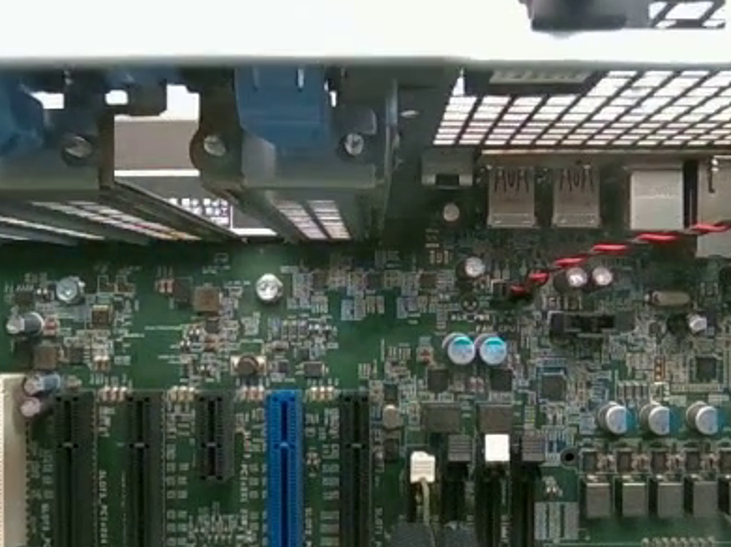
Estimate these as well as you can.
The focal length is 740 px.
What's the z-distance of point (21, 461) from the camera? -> Estimated at 213 mm.
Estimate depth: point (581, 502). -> The depth is 213 mm.
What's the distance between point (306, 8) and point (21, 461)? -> The distance is about 190 mm.
